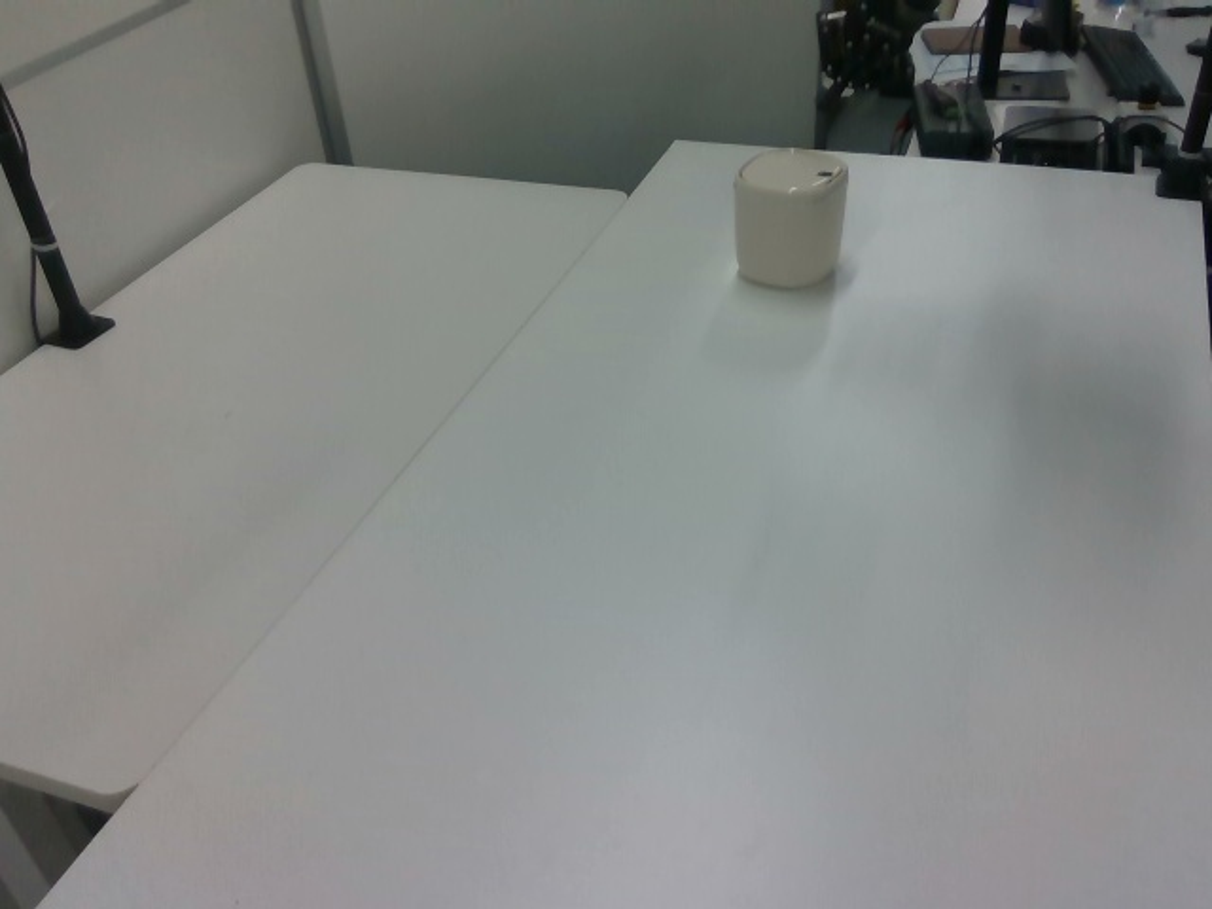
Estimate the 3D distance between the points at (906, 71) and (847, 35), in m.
0.082
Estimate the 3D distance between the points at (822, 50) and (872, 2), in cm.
7.3
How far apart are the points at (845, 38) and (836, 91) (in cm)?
7.3
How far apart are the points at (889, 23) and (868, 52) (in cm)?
5.5
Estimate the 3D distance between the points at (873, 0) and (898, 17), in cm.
3.1
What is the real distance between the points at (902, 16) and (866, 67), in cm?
7.8
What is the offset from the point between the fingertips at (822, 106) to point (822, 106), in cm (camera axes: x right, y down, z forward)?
-0.2, 0.4, -1.2
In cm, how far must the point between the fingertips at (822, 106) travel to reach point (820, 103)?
1.6
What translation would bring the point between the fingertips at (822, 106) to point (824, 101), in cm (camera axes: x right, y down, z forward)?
-0.1, -0.1, -1.8
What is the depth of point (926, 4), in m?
1.183
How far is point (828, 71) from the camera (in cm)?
127.1
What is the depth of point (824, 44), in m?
1.246
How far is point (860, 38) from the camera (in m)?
1.233
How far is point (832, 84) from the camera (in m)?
1.290
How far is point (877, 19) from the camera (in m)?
1.202
